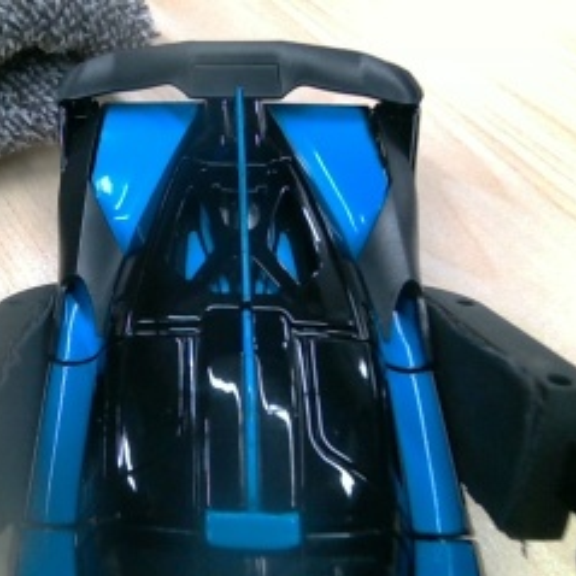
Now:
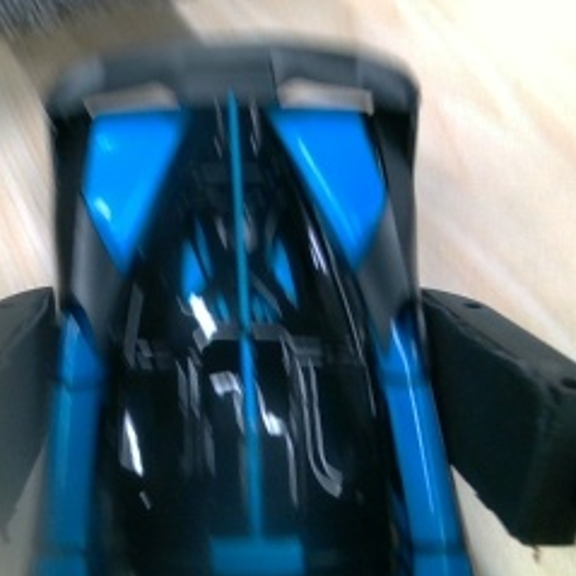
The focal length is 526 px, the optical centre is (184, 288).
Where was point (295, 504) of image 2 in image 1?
moved
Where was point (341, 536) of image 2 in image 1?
moved
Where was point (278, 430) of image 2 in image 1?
moved
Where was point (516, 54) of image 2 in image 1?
[504, 122]
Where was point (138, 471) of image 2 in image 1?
moved
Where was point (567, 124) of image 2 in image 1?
[573, 191]
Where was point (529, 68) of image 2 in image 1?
[519, 136]
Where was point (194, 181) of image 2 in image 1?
moved
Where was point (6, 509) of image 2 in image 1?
on the gripper
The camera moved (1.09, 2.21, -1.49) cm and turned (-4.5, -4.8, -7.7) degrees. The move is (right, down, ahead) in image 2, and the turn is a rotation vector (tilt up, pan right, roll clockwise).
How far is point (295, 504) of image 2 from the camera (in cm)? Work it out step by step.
Same point in image 1: it moved, so can't triangulate
Estimated depth ≈ 6.9 cm
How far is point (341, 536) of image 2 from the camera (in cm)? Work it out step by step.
Same point in image 1: it moved, so can't triangulate
Estimated depth ≈ 6.9 cm
